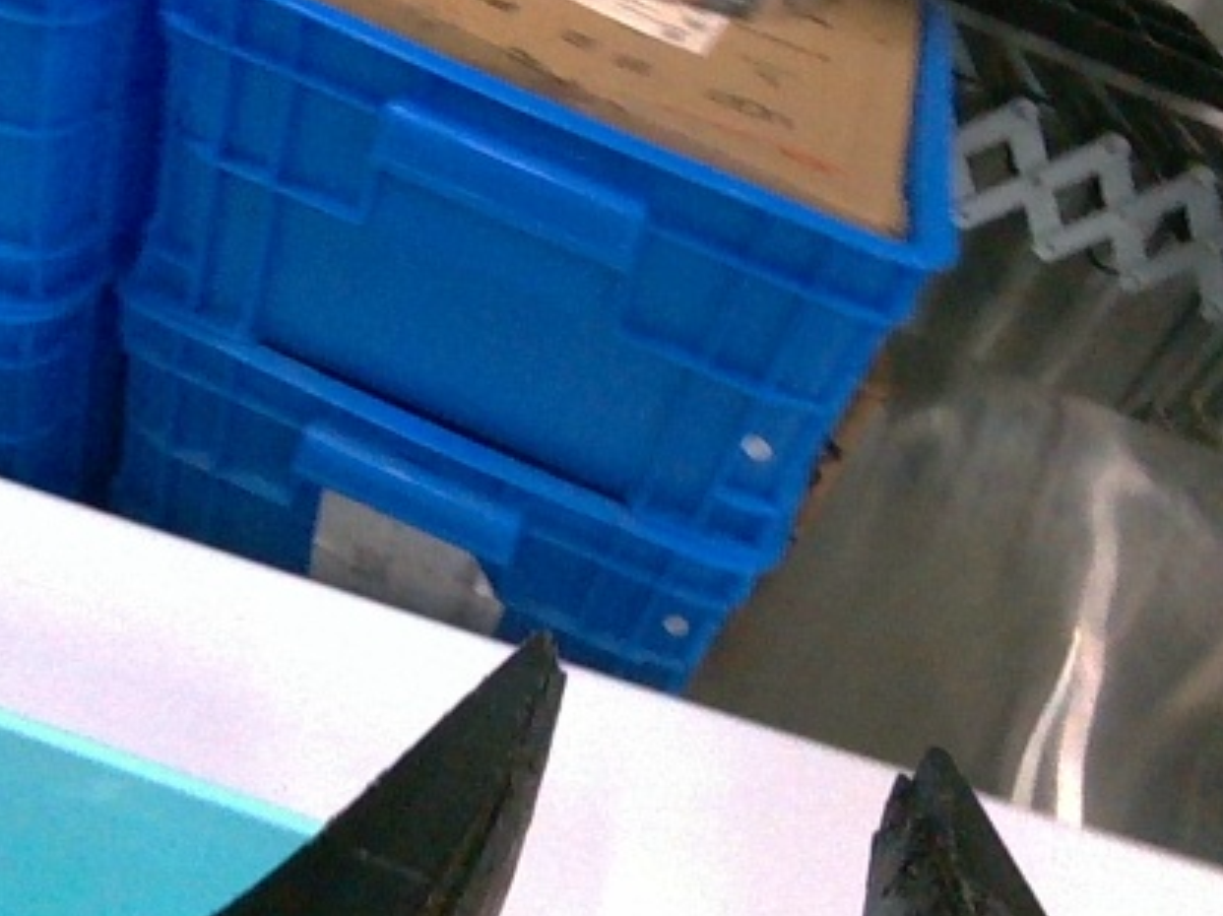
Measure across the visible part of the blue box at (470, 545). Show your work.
Physical span ≈ 28.0 cm
Edge pixels: (128, 399), (706, 646)
Span in the image = √((706 − 128)² + (646 − 399)²) = 629 px
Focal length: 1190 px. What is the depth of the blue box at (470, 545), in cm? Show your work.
Depth = focal length × physical span ÷ span in the image = 1190 × 28.0 ÷ 629 = 53.0 cm
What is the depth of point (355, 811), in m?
0.078
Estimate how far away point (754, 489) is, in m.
0.487
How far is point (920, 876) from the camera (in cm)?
8.3
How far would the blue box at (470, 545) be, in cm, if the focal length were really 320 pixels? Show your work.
Depth = focal length × physical span ÷ span in the image = 320 × 28.0 ÷ 629 = 14.2 cm
